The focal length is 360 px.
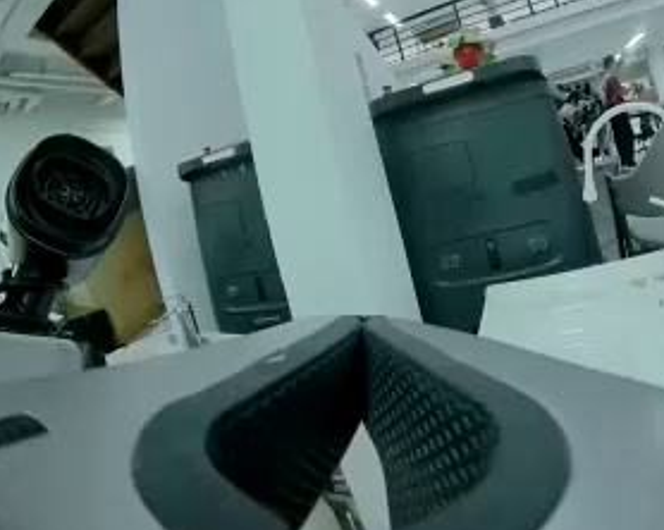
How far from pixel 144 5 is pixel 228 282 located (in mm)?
1245

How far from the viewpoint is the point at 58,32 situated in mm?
2067

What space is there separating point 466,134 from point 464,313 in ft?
1.613

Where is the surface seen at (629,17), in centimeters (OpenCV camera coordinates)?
(481.7, -357.2, 366.6)

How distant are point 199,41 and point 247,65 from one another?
72.1 cm

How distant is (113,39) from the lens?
219.4 cm

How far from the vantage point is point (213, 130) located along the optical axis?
51.33 inches

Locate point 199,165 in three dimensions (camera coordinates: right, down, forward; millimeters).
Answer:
(-470, -324, 1209)

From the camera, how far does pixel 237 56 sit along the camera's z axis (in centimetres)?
74.5

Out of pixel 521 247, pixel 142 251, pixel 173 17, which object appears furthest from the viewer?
pixel 142 251

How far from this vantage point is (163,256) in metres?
1.472

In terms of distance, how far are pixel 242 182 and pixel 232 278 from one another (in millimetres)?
343

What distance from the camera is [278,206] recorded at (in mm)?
810

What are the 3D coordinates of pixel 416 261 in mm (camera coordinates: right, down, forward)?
(234, -4, 1011)

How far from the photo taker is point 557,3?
420.2 cm

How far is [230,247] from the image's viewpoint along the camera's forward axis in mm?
1286

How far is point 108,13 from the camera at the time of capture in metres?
1.967

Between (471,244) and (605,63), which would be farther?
(605,63)

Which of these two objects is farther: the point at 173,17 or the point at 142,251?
the point at 142,251

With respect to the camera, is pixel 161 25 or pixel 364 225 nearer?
pixel 364 225

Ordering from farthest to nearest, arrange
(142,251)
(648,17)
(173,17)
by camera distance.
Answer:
(648,17) → (142,251) → (173,17)

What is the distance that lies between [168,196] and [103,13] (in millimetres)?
1863

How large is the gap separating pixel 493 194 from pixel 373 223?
13.18 inches
